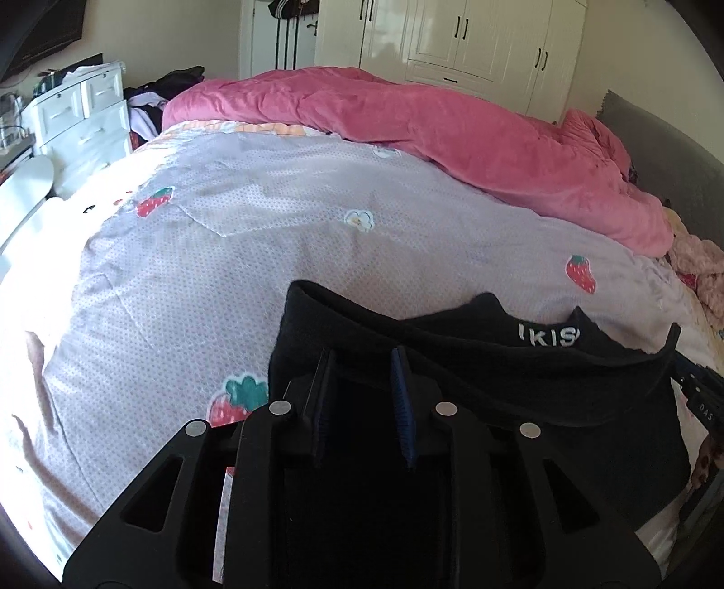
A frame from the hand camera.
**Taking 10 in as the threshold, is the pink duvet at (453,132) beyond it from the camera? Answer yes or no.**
yes

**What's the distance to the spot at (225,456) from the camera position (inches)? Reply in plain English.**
The spot at (225,456) has a depth from the camera of 2.4 in.

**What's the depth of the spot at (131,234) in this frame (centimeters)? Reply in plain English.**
The distance from the camera to the spot at (131,234) is 23.5 cm.

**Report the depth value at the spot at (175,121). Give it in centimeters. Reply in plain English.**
In camera coordinates, the spot at (175,121) has a depth of 55.7 cm.

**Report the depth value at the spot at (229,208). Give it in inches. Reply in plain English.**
From the viewpoint of this photo, the spot at (229,208) is 10.9 in away.

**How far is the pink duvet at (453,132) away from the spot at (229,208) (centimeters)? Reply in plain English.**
The straight-line distance between the pink duvet at (453,132) and the spot at (229,208) is 37.9 cm.

